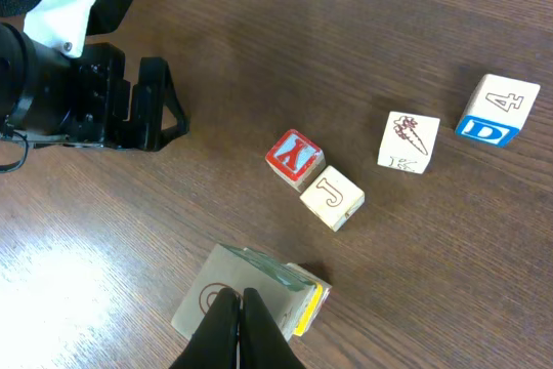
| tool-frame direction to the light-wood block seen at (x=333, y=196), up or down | down |
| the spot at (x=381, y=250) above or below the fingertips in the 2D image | above |
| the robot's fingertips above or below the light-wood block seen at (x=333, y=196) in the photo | below |
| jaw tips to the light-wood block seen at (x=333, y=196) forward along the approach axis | 12 cm |
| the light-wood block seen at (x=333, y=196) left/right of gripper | right |
